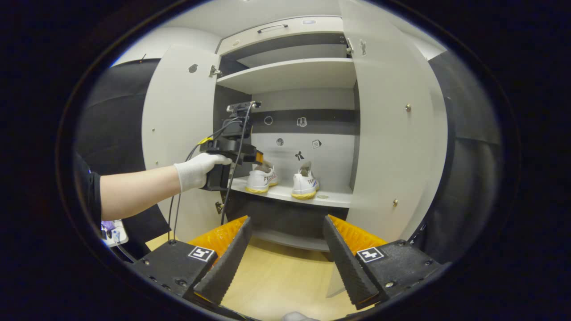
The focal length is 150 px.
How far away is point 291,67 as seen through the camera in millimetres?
335

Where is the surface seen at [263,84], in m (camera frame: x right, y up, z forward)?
(-0.095, 0.369, 0.497)

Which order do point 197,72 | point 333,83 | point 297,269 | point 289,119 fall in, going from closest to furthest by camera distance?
point 197,72, point 297,269, point 333,83, point 289,119

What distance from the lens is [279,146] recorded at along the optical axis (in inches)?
26.05

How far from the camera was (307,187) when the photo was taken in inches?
15.47

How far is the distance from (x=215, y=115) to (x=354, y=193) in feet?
1.728

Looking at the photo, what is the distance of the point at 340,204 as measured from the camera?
0.349 meters

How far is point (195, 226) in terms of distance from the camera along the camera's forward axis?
36.6 cm

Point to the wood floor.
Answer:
(277, 277)

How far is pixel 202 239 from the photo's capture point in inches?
3.38

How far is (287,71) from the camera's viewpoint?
1.201 ft

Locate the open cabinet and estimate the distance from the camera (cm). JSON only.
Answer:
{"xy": [290, 73], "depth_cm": 38.3}

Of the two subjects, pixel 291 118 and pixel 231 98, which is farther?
pixel 291 118

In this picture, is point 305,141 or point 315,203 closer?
point 315,203

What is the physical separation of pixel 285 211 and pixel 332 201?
331 mm

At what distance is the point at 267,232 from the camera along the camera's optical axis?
1.573 feet

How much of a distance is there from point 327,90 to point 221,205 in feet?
2.290

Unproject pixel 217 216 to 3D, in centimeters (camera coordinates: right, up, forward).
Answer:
(-27.0, -23.2, 47.2)

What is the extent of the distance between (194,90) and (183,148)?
21.4 cm
